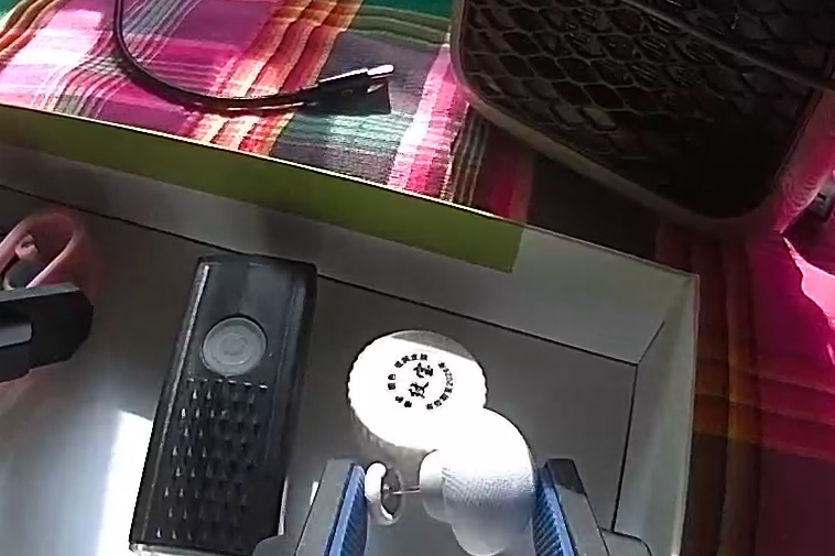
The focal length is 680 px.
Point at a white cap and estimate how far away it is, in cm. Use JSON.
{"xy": [418, 388], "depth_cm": 13.0}
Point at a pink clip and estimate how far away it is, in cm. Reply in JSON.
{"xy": [41, 244], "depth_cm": 14.5}
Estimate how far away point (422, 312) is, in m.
0.160
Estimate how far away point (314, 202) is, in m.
0.144
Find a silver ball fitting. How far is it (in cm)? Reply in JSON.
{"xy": [487, 481], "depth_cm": 11.0}
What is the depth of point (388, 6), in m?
0.247
